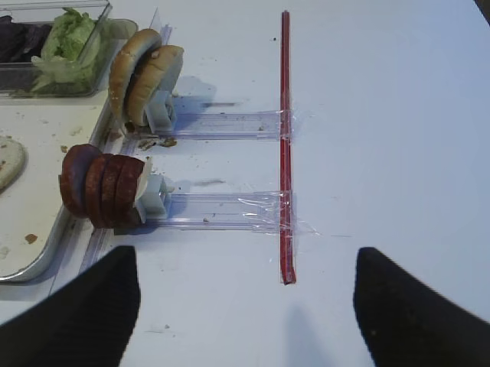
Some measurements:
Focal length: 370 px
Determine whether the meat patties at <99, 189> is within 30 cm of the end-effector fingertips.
Yes
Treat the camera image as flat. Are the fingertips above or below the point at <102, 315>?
Above
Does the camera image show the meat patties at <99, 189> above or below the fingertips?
Above
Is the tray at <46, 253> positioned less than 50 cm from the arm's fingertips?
Yes
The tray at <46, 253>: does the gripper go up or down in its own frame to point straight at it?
Down
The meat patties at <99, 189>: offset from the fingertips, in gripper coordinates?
Left: 11.5 cm, down: 4.7 cm, forward: 17.1 cm
